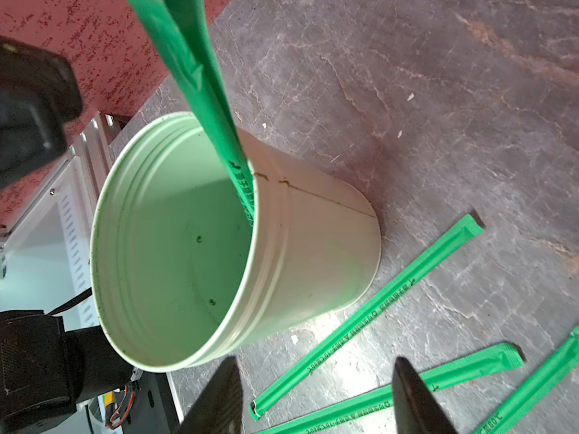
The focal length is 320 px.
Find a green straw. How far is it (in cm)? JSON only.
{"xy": [466, 229], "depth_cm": 22.3}
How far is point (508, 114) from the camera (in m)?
0.225
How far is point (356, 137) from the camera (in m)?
0.275
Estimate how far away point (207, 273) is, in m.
0.221
